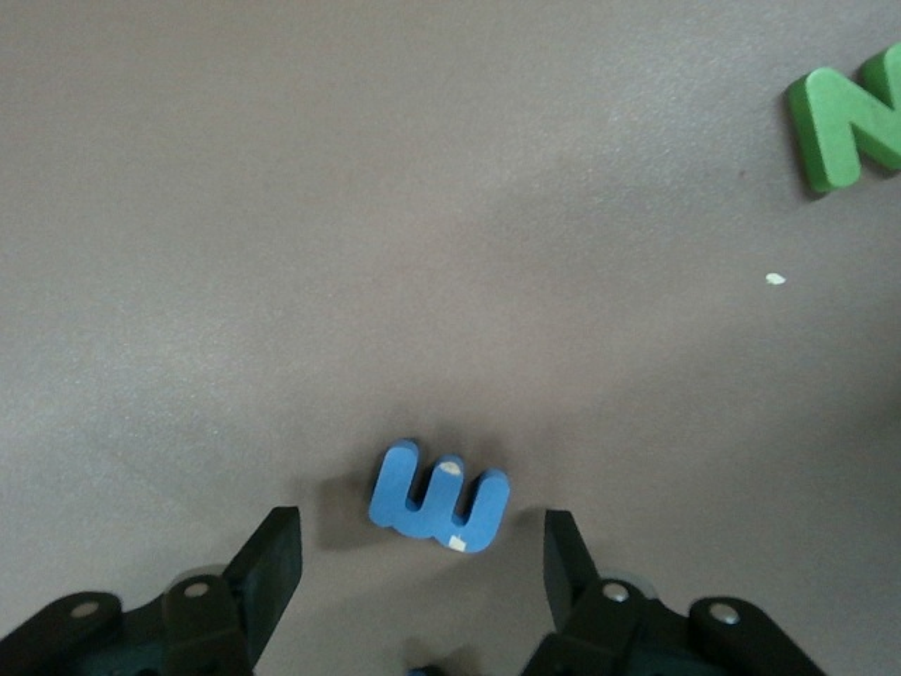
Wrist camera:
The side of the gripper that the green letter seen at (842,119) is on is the right.
